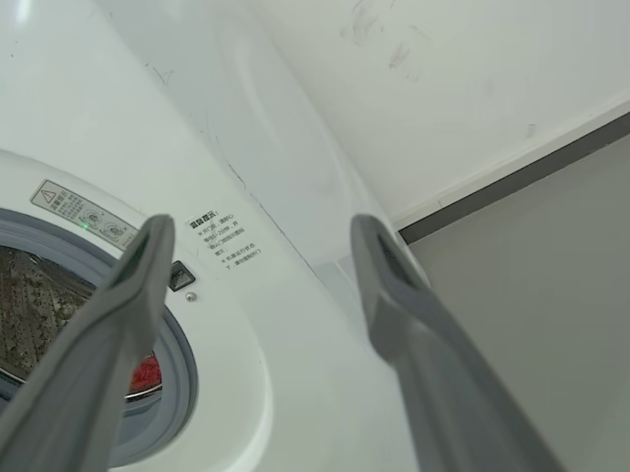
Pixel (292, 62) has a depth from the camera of 33.1 in.
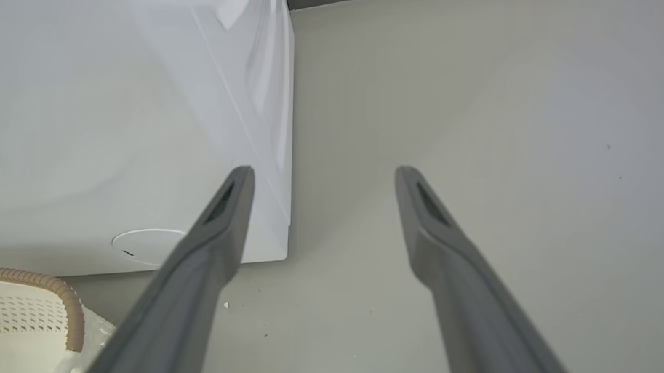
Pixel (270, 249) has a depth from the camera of 16.0 in.
